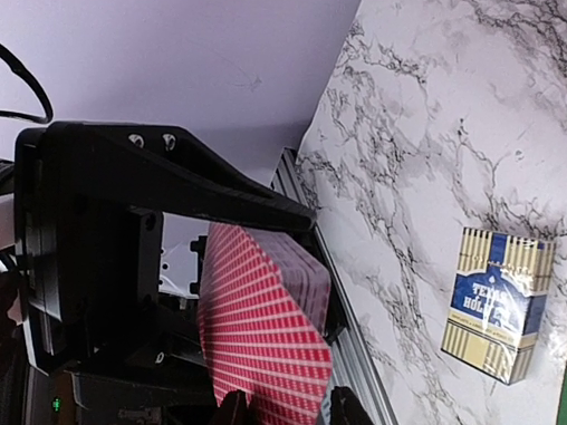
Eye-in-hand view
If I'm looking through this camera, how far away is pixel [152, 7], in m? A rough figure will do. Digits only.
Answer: 0.42
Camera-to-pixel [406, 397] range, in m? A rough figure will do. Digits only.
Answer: 0.30
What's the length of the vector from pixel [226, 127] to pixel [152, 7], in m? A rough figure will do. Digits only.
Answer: 0.22
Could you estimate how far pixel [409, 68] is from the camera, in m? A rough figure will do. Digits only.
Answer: 0.34
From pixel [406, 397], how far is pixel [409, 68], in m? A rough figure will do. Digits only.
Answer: 0.30
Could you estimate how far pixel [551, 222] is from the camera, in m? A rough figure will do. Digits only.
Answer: 0.20
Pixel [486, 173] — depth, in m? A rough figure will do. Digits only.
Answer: 0.25
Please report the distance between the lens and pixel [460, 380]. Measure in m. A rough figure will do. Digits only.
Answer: 0.25
